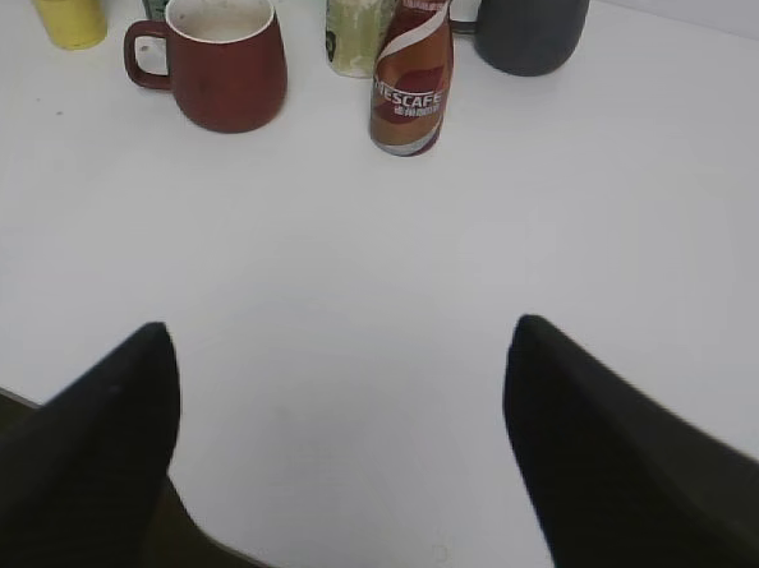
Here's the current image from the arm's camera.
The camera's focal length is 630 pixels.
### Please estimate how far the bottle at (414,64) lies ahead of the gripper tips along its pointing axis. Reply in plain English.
The axial distance from the jaws to the bottle at (414,64) is 13 inches.

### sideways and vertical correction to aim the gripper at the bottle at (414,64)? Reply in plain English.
You point straight at the bottle at (414,64) after moving 2 inches right and 0 inches up.

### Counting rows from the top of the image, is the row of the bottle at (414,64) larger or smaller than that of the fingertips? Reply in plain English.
The row number is smaller for the bottle at (414,64).

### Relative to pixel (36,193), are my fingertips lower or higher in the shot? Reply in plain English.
The fingertips are lower in the shot.

